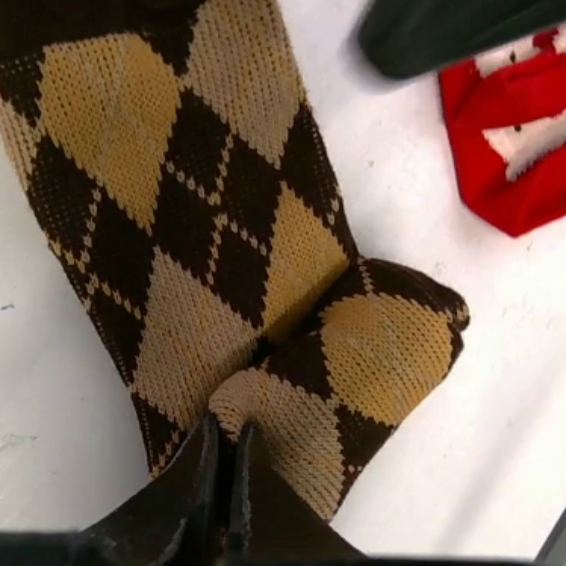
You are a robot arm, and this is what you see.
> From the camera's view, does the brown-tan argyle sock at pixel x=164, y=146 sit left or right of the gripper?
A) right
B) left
B
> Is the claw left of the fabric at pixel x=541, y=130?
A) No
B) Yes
B
